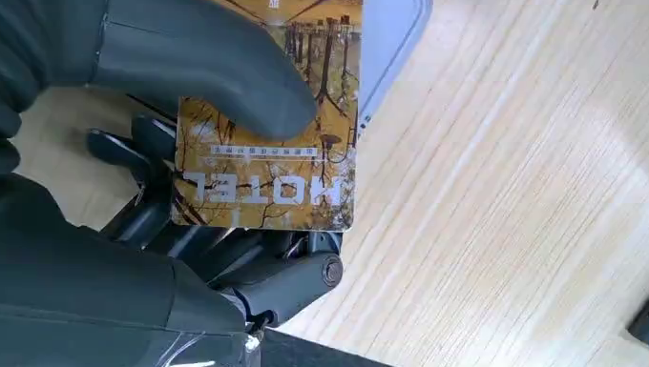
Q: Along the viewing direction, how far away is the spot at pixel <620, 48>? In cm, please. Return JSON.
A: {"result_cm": 20.3}
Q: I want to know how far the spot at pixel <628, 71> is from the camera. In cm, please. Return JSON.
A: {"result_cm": 21.0}
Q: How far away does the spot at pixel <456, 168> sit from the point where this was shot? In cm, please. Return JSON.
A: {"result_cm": 19.5}
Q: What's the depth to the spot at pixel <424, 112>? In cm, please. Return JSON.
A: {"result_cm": 17.9}
